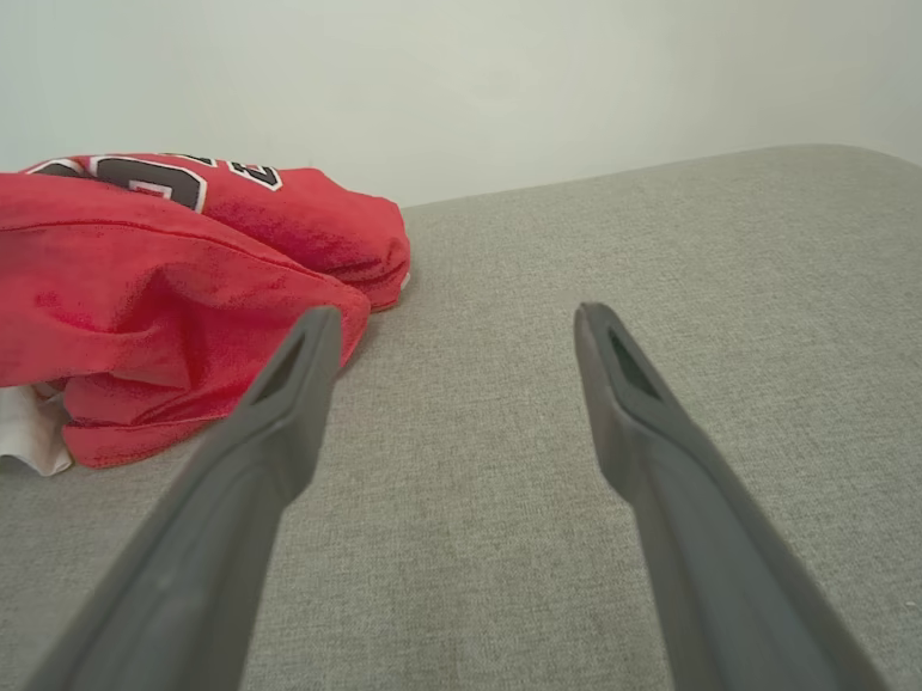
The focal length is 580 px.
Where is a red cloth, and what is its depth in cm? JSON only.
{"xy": [43, 277], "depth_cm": 21.0}
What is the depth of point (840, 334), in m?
0.260
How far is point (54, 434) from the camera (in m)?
0.251
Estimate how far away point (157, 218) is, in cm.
22.5
